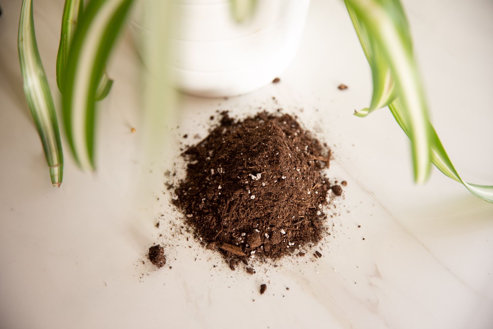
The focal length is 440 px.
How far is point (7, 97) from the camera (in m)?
0.352
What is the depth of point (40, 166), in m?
0.330
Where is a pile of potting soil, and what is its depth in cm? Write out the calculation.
Position in the image: (256, 188)
Edges: (179, 208), (328, 164)
Apparent size = sqrt((328 - 179)**2 + (208 - 164)**2) = 155 px
Real size ~ 10.5 cm
Distance = focal length * real size / apparent size = 440 * 10.5 / 155 = 29.8 cm
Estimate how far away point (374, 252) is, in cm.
30.2
